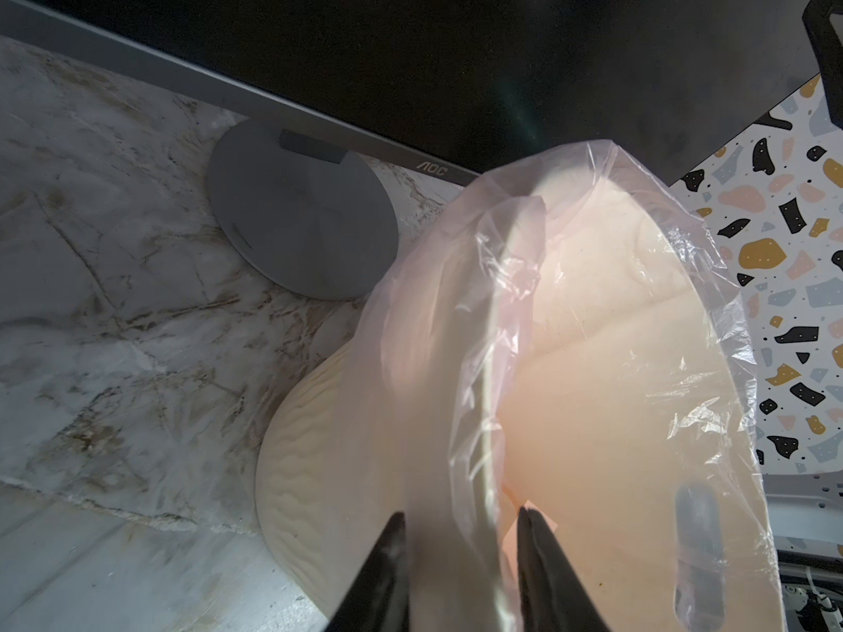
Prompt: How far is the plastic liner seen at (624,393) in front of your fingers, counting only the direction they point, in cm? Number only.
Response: 16

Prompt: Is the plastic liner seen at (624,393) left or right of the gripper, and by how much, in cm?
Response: right by 12

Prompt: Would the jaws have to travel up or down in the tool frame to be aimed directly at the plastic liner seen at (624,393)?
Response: down

